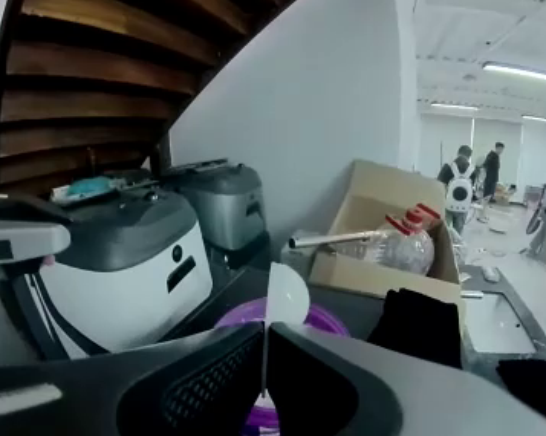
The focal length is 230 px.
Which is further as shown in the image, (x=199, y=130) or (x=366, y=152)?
(x=199, y=130)

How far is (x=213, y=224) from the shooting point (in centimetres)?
111.7

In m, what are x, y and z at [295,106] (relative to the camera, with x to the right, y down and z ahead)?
(0.142, -0.688, 1.334)

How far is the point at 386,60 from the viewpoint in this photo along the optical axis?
3.565 ft

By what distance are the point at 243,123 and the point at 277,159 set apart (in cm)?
34.3

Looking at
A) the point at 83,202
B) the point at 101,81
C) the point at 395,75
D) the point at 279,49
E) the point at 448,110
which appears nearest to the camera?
the point at 83,202

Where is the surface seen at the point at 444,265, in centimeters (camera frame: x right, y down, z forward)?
(71.5, 20.3, 83.5)

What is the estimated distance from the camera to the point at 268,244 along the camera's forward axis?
1489 millimetres

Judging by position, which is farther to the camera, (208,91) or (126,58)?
(208,91)

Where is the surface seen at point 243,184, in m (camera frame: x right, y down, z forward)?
(-0.153, -0.177, 1.199)

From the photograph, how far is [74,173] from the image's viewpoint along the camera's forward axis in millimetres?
1361

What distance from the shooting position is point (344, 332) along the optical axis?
259 mm

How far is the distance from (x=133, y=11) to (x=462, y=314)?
173.6 cm

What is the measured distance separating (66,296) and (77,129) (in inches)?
49.37

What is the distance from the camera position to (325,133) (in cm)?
134.3

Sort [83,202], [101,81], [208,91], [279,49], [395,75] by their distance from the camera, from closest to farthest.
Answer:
[83,202], [101,81], [395,75], [279,49], [208,91]

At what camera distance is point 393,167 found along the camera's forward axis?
1.248 meters

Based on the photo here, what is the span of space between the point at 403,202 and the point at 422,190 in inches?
6.10

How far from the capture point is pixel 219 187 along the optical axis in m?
1.087

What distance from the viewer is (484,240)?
9.640ft

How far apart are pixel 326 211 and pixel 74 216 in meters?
1.336

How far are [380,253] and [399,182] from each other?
1.950 feet

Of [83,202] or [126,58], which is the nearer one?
[83,202]
